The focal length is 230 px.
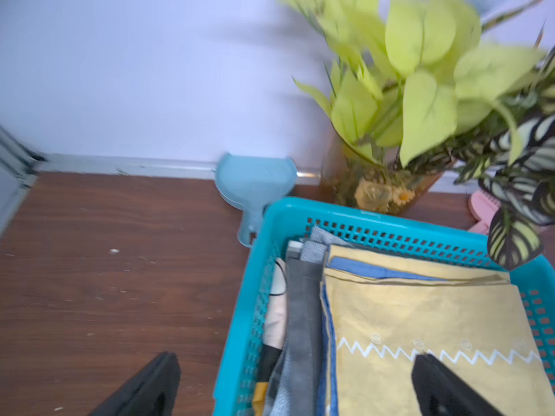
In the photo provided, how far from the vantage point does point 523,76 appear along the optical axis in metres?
0.140

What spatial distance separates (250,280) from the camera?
23.3 centimetres

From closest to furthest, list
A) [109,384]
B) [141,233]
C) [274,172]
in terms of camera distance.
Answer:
[109,384] → [141,233] → [274,172]

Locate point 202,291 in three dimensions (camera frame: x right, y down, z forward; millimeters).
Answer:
(-104, 110, 332)

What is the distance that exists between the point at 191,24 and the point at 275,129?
0.168m

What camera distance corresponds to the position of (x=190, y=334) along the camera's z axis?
303mm

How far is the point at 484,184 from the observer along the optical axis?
0.650ft

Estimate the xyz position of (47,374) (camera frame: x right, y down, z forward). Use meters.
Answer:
(-0.260, 0.177, 0.281)

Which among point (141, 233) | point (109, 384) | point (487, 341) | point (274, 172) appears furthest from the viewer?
point (274, 172)

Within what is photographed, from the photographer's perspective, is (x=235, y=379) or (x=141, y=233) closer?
(x=235, y=379)

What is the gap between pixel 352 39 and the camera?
188mm

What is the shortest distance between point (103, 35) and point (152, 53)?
0.175 ft

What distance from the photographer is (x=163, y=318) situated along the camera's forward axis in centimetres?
31.4

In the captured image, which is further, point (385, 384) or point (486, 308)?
point (486, 308)

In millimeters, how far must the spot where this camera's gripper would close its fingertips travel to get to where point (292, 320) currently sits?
159

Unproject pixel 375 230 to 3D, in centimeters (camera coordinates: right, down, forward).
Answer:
(12.7, 2.7, 29.0)

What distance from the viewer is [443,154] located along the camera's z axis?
22.6 centimetres

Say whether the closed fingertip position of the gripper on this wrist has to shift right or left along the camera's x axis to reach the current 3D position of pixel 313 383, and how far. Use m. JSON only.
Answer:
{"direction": "right", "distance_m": 0.026}

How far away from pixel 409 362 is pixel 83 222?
47.6cm

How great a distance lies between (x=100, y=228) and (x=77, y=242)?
0.102 ft

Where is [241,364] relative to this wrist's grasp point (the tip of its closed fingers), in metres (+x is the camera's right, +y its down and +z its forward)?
(-0.037, 0.070, 0.101)

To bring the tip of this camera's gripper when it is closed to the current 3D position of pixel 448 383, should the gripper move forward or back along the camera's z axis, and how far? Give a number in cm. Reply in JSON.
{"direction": "back", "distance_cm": 2.9}

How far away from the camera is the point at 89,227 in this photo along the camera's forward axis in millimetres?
381

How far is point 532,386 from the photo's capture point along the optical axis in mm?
209

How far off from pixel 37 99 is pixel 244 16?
331mm

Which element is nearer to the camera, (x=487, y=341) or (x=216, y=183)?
(x=487, y=341)

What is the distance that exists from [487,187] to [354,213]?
0.129 meters
